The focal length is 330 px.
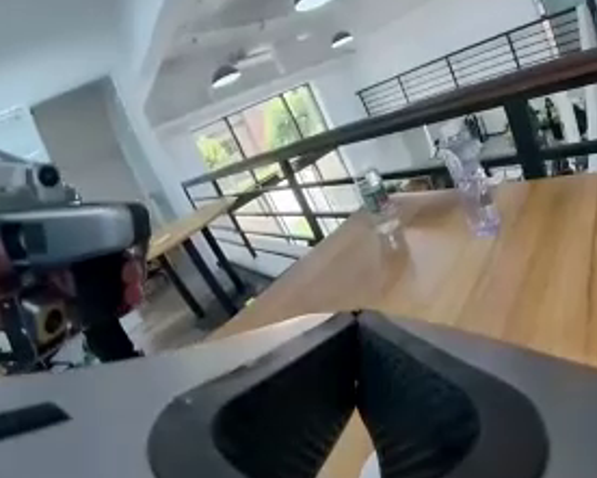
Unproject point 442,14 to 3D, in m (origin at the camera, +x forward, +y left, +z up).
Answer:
(4.455, -2.462, 3.913)

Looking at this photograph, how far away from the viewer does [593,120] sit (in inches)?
92.55

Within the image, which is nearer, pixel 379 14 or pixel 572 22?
pixel 572 22

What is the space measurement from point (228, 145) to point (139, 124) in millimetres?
3109

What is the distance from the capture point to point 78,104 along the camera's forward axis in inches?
116.00

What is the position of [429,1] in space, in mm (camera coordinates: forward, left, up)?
(4515, -2265, 4237)

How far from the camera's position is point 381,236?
78.3 centimetres

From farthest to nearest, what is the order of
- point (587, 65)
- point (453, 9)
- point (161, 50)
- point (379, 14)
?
point (379, 14)
point (453, 9)
point (161, 50)
point (587, 65)

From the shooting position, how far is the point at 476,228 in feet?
1.883

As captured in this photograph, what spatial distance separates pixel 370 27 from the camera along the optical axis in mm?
5705

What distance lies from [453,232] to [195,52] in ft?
18.647

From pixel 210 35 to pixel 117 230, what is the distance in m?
5.872

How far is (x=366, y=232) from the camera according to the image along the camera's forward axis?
841 mm

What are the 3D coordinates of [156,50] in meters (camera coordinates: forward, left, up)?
(2.274, 1.188, 1.413)

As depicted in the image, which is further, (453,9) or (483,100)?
(453,9)

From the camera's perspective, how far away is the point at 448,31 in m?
4.545

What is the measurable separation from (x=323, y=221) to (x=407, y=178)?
72.7 centimetres

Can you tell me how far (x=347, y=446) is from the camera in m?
0.381

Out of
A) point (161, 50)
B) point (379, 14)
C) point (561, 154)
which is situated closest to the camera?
point (561, 154)

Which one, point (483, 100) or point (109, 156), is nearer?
point (483, 100)

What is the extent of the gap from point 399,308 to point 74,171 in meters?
3.597

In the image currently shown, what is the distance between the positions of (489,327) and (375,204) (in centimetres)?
41.7

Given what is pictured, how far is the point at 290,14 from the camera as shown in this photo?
526.8 cm
